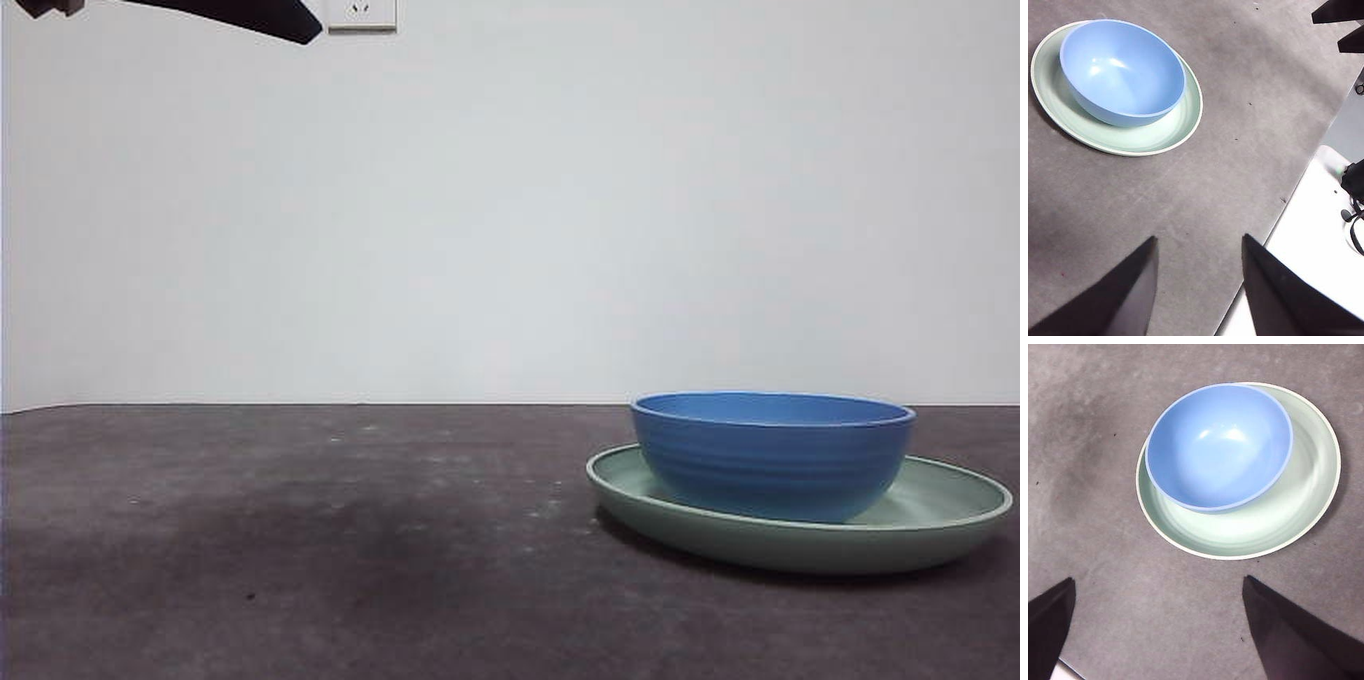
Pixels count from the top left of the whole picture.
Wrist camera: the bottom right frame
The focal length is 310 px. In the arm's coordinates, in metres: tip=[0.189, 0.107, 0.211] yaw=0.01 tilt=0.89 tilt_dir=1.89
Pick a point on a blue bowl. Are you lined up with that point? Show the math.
Blue bowl: pixel (1219, 446)
Spot straight below the gripper: (1231, 634)
Error right in the picture ≈ 0.006 m (measured in the arm's xy plane; from this camera angle, the point appears left of the landing spot)
Error up in the picture ≈ 0.196 m
Picture right, in the arm's axes = (cos(yaw), sin(yaw)) = (cos(0.01), sin(0.01)) = (1.000, 0.010)
Picture up, in the arm's axes = (-sin(yaw), cos(yaw)) = (-0.010, 1.000)
Move = error right × picture right + error up × picture up = 0.006 × (1.000, 0.010) + 0.196 × (-0.010, 1.000) = (0.004, 0.196) m
Goal = tip + move = (0.189, 0.107) + (0.004, 0.196) = (0.193, 0.303) m
Length of the move = √(0.004² + 0.196²) = 0.196 m
Lined up (within 0.02 m)? 0.196 ≥ 0.02, so no
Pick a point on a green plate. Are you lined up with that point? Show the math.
Green plate: pixel (1300, 519)
Spot straight below the gripper: (1231, 634)
Error right in the picture ≈ 0.073 m
Error up in the picture ≈ 0.096 m
Picture right, in the arm's axes = (cos(yaw), sin(yaw)) = (cos(0.01), sin(0.01)) = (1.000, 0.010)
Picture up, in the arm's axes = (-sin(yaw), cos(yaw)) = (-0.010, 1.000)
Move = error right × picture right + error up × picture up = 0.073 × (1.000, 0.010) + 0.096 × (-0.010, 1.000) = (0.072, 0.097) m
Goal = tip + move = (0.189, 0.107) + (0.072, 0.097) = (0.261, 0.204) m
Length of the move = √(0.072² + 0.097²) = 0.121 m
Lined up (within 0.02 m)? 0.121 ≥ 0.02, so no
